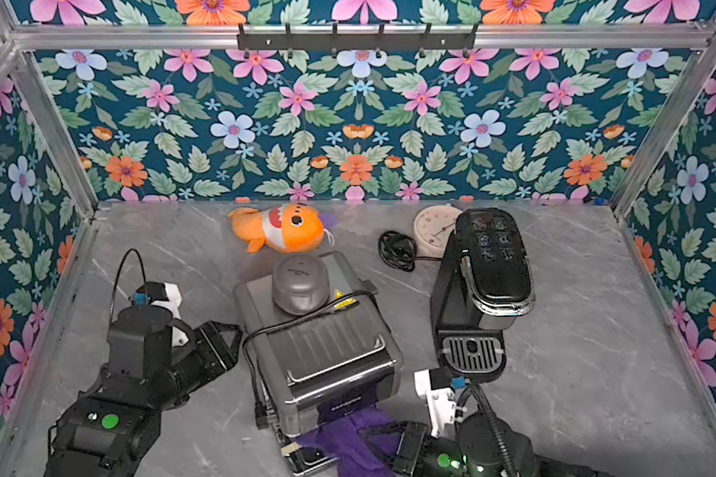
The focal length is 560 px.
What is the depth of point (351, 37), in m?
0.938
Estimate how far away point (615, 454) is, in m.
0.884
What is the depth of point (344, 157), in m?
1.176
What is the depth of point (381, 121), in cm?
111.0
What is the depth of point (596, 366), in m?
0.980
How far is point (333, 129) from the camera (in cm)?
112.1
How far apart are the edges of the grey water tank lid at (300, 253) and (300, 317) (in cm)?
8.3
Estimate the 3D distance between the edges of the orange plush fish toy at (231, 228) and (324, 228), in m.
0.197
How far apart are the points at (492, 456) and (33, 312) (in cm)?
88.9
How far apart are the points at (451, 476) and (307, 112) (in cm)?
71.9
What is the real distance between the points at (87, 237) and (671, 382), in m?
1.177
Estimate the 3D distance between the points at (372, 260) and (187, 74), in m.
0.497
